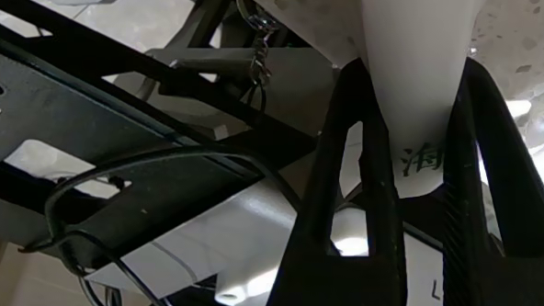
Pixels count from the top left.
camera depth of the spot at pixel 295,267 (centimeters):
8.7
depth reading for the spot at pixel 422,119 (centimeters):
11.0
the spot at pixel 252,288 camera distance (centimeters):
40.0
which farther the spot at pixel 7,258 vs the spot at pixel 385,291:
spot at pixel 7,258
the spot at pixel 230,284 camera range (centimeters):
40.2
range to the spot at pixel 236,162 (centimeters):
28.3
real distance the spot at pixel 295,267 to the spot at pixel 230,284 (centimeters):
32.4
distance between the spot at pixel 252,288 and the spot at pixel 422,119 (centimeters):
30.7
